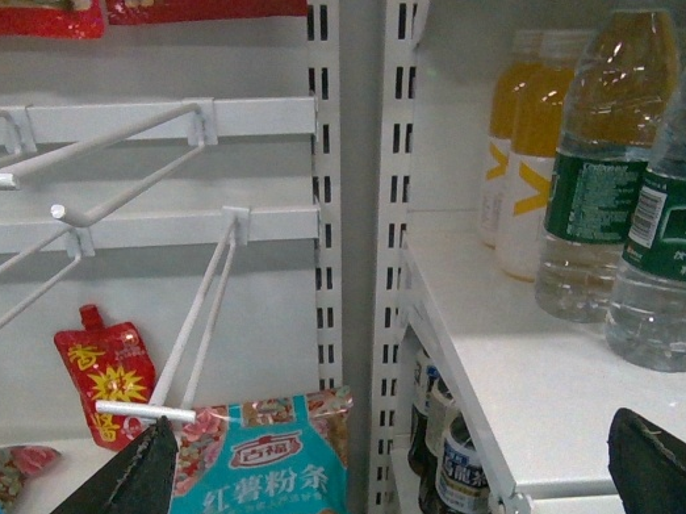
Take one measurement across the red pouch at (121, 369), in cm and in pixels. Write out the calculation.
Actual size ≈ 8.6 cm
Opposite edges: (77, 388), (149, 359)
Apparent size = √((149 − 77)² + (388 − 359)²) = 78 px
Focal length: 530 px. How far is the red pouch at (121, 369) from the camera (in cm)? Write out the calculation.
Depth = focal length × actual size ÷ apparent size = 530 × 8.6 ÷ 78 = 58.4 cm
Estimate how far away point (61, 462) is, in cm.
59.2
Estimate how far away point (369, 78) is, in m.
0.486
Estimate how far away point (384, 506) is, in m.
0.743
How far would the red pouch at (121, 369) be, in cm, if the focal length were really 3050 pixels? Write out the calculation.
Depth = focal length × actual size ÷ apparent size = 3050 × 8.6 ÷ 78 = 336.3 cm
